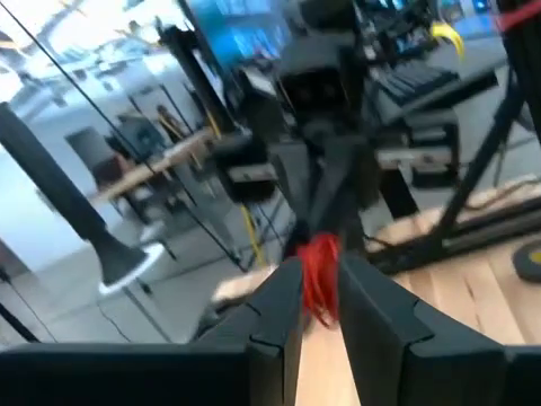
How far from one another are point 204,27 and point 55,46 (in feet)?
14.194

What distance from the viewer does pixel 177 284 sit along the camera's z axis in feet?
10.906

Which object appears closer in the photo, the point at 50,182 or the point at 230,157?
the point at 230,157

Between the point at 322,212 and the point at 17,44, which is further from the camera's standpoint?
the point at 17,44

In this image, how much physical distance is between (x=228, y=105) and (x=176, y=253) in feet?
12.203

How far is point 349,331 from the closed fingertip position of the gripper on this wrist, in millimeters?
21

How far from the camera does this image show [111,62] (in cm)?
449.1

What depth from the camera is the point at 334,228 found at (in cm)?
22.5

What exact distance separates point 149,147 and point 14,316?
198.5cm

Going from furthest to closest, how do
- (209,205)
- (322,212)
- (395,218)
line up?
(209,205) > (395,218) > (322,212)

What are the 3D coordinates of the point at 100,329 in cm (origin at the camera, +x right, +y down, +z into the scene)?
(-150.9, 113.3, 332.3)

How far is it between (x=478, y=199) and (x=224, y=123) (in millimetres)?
719

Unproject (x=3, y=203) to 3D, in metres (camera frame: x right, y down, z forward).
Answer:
(-3.185, 0.007, 4.525)

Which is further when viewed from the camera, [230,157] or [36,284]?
[36,284]

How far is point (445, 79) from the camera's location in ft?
2.963

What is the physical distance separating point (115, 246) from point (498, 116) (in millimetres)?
1940

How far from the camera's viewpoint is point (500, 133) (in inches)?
19.61

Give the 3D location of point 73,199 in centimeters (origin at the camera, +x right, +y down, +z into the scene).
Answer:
(-98.8, -2.0, 189.2)

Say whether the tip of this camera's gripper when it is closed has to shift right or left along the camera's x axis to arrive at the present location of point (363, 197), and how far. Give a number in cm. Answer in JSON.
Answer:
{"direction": "right", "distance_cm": 4.9}

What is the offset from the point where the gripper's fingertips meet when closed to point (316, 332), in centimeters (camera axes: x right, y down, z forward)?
(6.5, 20.8, 53.1)

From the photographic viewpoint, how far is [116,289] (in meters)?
1.912

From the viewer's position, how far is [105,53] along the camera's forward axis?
4452 millimetres

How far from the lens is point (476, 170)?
529mm

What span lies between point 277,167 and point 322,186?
44 millimetres

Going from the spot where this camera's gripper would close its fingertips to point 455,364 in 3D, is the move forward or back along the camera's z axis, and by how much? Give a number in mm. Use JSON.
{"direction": "back", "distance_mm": 63}

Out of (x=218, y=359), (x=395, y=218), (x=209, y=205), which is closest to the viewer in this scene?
(x=218, y=359)

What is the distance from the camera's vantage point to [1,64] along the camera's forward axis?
4.095 meters
